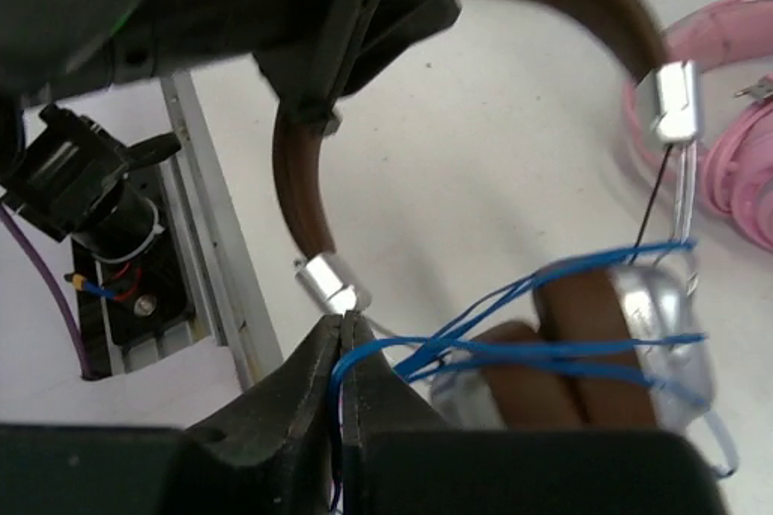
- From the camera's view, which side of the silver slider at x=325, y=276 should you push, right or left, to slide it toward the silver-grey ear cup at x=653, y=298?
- Left.
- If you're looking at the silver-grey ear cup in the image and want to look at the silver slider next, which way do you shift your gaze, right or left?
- Left.
